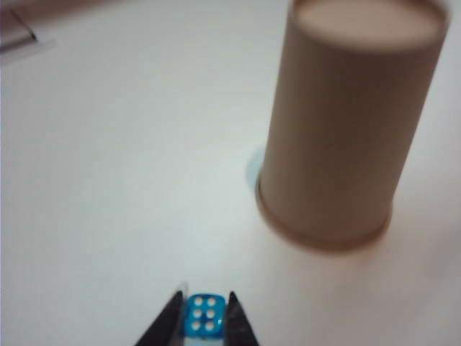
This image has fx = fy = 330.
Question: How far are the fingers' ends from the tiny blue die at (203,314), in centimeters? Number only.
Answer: 0.3

